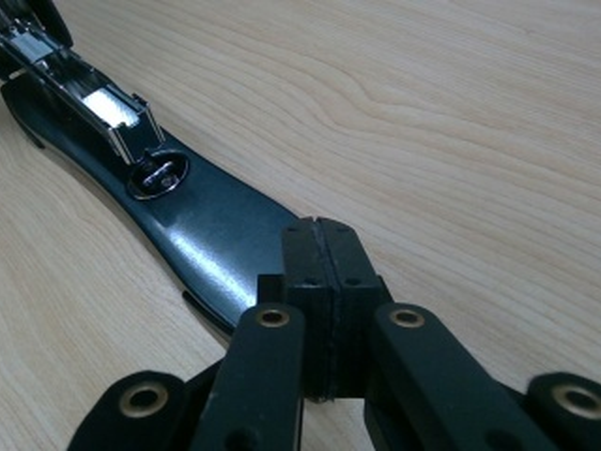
Of the surface at (479, 62) and the staple channel at (85, 89), nearest the camera position is the staple channel at (85, 89).
In the depth comparison of the surface at (51, 151) and the surface at (357, 369), the closer one is the surface at (357, 369).
From where the picture was taken, the surface at (87, 241) is about 17 centimeters away.
